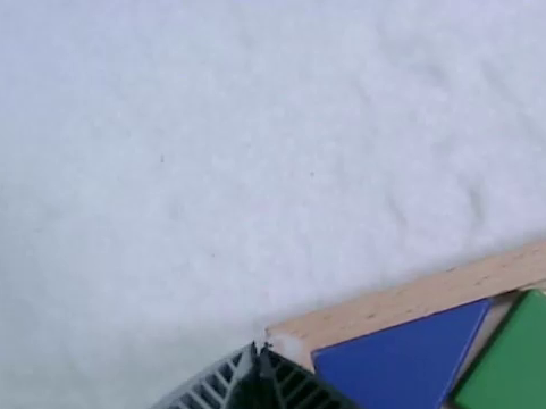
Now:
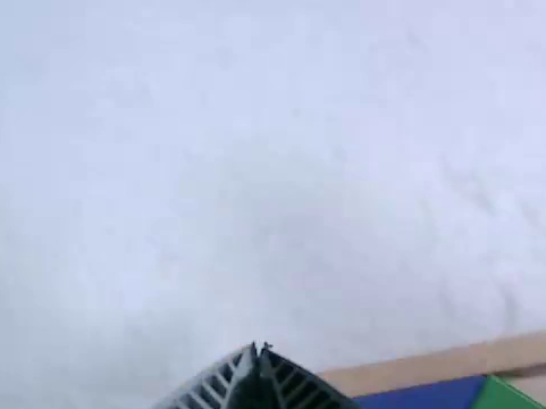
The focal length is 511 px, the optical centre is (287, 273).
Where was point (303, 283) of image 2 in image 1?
[224, 219]
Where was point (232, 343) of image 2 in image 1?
[149, 306]
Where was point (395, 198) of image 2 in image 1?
[323, 90]
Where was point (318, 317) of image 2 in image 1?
[247, 258]
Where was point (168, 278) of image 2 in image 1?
[60, 240]
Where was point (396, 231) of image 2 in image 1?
[329, 133]
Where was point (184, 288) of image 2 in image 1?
[81, 248]
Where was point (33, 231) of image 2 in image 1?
out of view
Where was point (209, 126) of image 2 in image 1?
[78, 35]
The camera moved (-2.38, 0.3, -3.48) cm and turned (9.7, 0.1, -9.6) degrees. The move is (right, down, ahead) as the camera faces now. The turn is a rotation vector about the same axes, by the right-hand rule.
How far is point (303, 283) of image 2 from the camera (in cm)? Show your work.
In image 1: (224, 219)
Lens distortion: small
Without the rotation = (224, 219) rotated by (-9.7, -0.1, 9.6) degrees = (226, 296)
Parallax in x = 226 - 303 = -77 px
Pixels from centre = 226 - 287 = -61 px
Depth = (focal length · move right - pixels from centre · move ahead) / parallax = (511 · (-2.38) - (-61) · (-3.48)) / (-77) = (-1216.18 - 212.28) / (-77) = -1428.46 / (-77) = 18.6 cm
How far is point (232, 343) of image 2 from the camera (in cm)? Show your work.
In image 1: (149, 306)
Lens distortion: small
Without the rotation = (149, 306) rotated by (-9.7, -0.1, 9.6) degrees = (134, 370)
Parallax in x = 134 - 232 = -98 px
Pixels from centre = 134 - 287 = -153 px
Depth = (focal length · move right - pixels from centre · move ahead) / parallax = (511 · (-2.38) - (-153) · (-3.48)) / (-98) = (-1216.18 - 532.44) / (-98) = -1748.62 / (-98) = 17.8 cm
